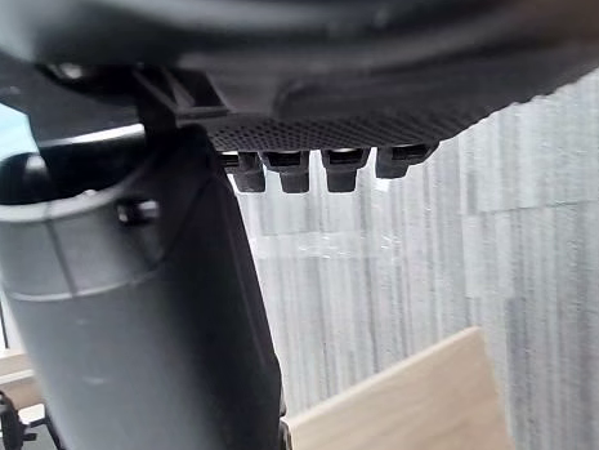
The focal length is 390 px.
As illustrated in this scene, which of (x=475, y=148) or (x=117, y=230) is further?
(x=475, y=148)

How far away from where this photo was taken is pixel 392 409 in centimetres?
40.7

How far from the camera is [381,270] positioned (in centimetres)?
79.2

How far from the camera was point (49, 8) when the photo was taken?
4.3 centimetres

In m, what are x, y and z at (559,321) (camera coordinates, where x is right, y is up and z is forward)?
(0.383, -0.142, 0.565)

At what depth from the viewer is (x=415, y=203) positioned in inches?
28.85

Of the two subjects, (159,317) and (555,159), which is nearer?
(159,317)

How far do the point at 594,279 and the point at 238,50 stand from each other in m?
0.646

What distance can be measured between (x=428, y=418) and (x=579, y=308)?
0.945 feet

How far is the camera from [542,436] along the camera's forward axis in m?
0.581

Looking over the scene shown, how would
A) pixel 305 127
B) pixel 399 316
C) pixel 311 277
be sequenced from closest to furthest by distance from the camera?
pixel 305 127 < pixel 399 316 < pixel 311 277

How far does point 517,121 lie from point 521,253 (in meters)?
0.200

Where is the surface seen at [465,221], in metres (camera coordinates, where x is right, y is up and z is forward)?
(0.283, 0.006, 0.664)

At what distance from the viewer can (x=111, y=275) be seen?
4.7 cm

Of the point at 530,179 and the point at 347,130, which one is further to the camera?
the point at 530,179

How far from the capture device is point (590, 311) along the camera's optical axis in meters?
0.538

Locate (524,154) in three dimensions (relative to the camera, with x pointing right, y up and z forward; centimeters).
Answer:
(33.9, 10.6, 59.7)

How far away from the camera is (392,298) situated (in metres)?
0.775

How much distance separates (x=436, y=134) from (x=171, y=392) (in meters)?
0.068

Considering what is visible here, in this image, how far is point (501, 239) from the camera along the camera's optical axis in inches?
24.53

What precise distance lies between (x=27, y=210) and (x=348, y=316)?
0.851m

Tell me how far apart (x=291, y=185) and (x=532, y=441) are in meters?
0.679

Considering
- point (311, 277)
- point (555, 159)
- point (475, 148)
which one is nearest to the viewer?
point (555, 159)
